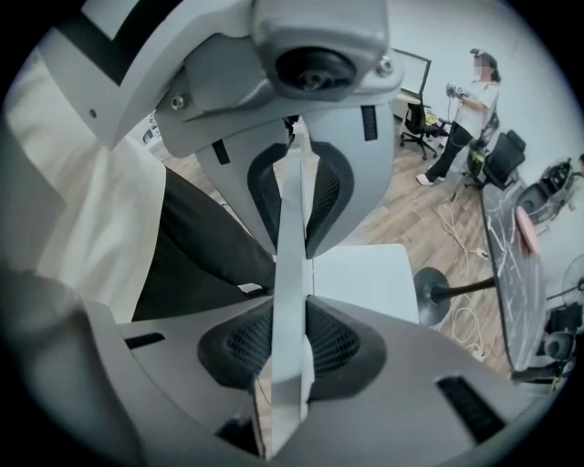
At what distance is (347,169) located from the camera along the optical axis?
0.259ft

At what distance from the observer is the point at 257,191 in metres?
0.09

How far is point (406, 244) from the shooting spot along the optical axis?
0.91 metres

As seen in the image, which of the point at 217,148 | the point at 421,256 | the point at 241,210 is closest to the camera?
the point at 217,148

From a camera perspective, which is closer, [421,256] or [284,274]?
[284,274]

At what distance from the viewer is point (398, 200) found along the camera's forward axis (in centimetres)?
109.8

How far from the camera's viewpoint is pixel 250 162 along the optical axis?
7.9 centimetres

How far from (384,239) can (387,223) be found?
15.0 centimetres

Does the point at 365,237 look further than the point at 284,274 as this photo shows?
Yes

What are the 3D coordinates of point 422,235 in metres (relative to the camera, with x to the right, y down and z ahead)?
(1.073, 0.035, 0.920)

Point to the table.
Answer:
(511, 273)

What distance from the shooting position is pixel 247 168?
8.0cm

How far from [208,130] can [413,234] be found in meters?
1.36

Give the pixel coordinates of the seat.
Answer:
(360, 279)

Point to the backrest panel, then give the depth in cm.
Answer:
(290, 238), 9.7 cm

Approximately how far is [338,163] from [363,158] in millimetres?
16

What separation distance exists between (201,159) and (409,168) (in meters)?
2.02

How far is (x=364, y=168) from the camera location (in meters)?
0.08

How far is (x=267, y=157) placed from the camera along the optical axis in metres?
0.08

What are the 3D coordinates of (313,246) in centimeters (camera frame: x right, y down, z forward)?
(1.6, 1.3, 11.9)
